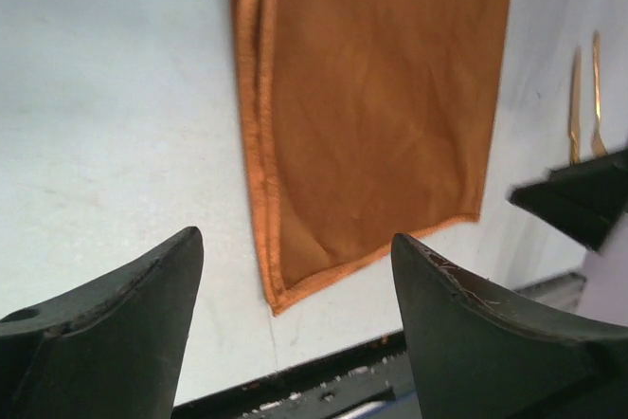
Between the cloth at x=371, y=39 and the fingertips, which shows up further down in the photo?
the fingertips
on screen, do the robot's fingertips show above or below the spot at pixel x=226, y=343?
above
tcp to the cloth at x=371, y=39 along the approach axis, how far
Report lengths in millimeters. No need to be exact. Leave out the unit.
160
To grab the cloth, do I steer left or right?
right
